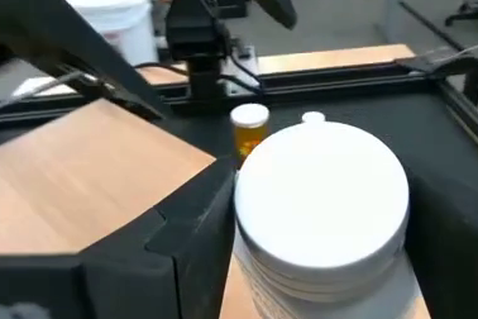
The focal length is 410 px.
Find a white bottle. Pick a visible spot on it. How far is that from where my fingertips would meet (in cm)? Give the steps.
Where the fingertips would meet: at (313, 171), depth ≈ 10.9 cm
White bottle: at (324, 212), depth ≈ 8.4 cm
Ahead = object depth - fingertip depth = 8.4 - 10.9 = -2.5 cm
Right of the fingertips ≈ 0.0 cm
Down from the fingertips ≈ 0.4 cm
Straight-line distance = sqrt(ahead^2 + right^2 + down^2) = sqrt((-2.5)^2 + 0.0^2 + 0.4^2) = 2.5 cm
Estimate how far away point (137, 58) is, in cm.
233.4
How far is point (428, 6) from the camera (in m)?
3.437
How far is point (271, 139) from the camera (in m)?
0.099
